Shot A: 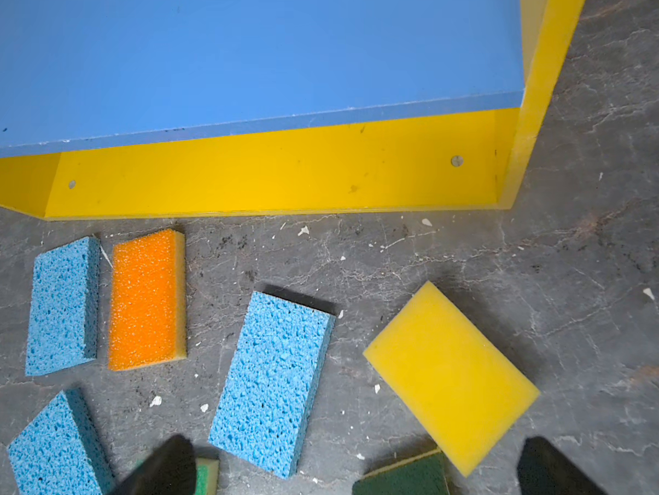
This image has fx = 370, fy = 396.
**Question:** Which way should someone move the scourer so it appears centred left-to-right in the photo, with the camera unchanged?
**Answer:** left

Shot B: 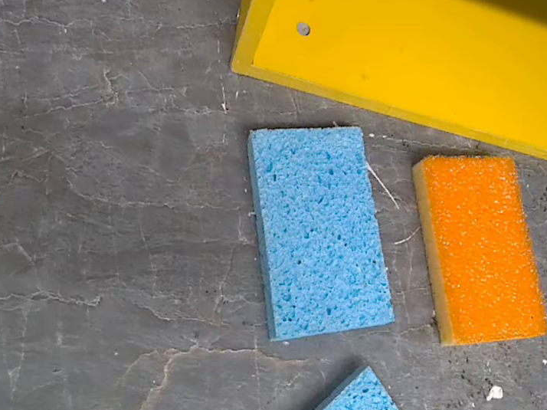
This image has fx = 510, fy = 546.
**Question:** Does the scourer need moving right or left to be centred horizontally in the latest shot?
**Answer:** left

